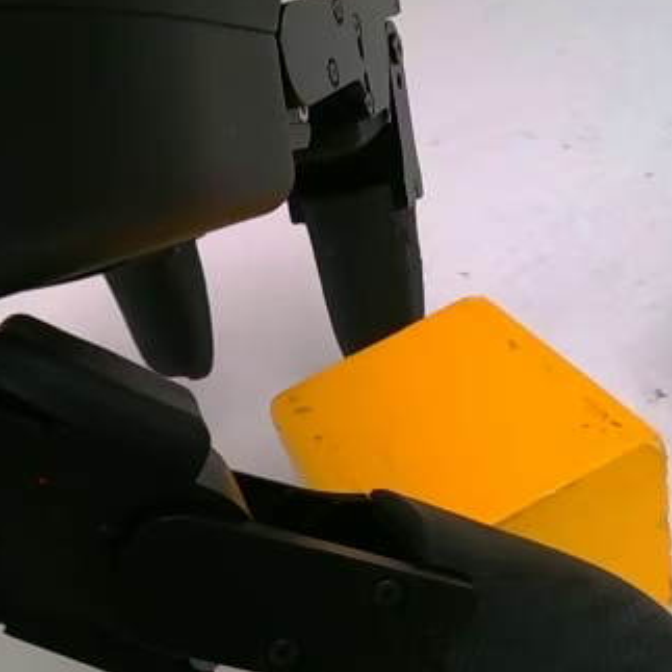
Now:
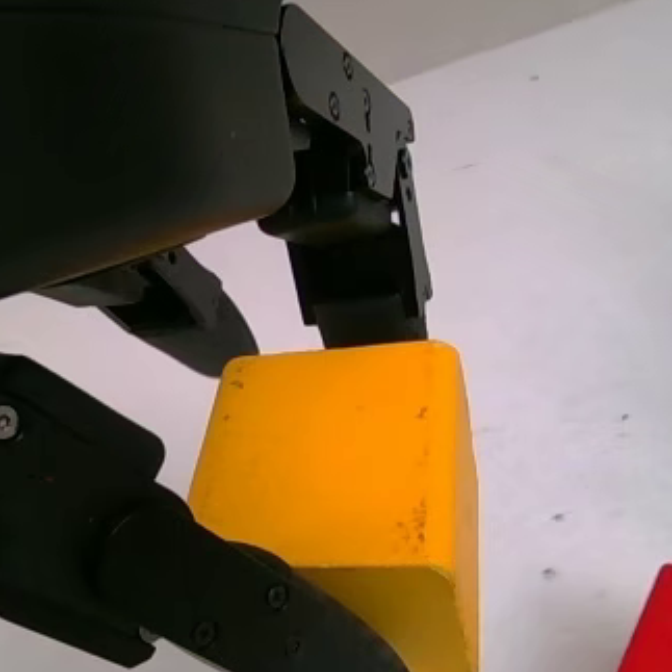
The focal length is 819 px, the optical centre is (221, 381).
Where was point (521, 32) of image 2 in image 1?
out of view
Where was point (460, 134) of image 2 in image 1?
out of view
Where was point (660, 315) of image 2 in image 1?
out of view
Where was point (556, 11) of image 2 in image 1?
out of view
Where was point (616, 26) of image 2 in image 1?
out of view
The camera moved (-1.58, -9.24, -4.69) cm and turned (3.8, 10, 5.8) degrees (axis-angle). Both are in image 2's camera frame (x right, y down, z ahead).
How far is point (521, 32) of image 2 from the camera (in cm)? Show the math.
Match in image 1: out of view, so can't triangulate
Depth by eye ≈ 50.9 cm
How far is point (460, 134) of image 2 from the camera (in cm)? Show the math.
Match in image 1: out of view, so can't triangulate
Depth by eye ≈ 44.8 cm
